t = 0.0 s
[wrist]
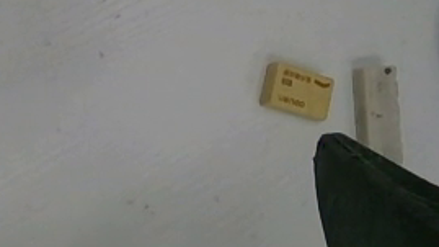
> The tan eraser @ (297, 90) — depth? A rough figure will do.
I'd estimate 31 cm.
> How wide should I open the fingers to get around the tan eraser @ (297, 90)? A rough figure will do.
Close to 2 cm.
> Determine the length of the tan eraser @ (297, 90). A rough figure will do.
3 cm or so.
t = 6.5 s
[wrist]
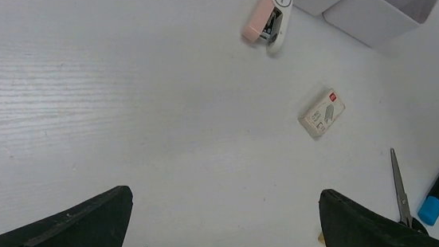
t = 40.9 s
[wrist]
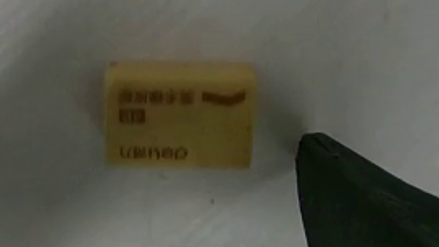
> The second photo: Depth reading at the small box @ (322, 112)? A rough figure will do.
Maybe 35 cm.
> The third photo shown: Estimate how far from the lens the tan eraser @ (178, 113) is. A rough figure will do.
Approximately 14 cm.
